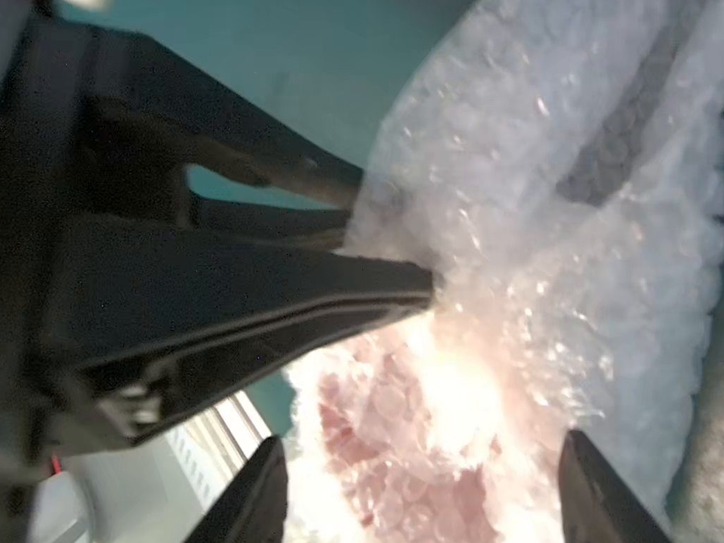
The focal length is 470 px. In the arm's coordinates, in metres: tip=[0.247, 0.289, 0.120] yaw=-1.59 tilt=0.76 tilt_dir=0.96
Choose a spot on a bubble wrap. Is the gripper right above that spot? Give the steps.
Bubble wrap: pixel (498, 370)
Going straight down, the gripper lands at: (490, 419)
Error right in the image ≈ 0.002 m
Error up in the image ≈ 0.012 m
Image right, in the arm's axes = (cos(yaw), sin(yaw)) = (cos(-1.59), sin(-1.59)) = (-0.019, -1.000)
Image up, in the arm's axes = (-sin(yaw), cos(yaw)) = (1.000, -0.019)
Move = error right × image right + error up × image up = 0.002 × (-0.019, -1.000) + 0.012 × (1.000, -0.019) = (0.012, -0.002) m
Goal = tip + move = (0.247, 0.289) + (0.012, -0.002) = (0.259, 0.287) m
Distance to move = √(0.012² + (-0.002)²) = 0.012 m
Lined up (within 0.02 m)? 0.012 < 0.02, so yes
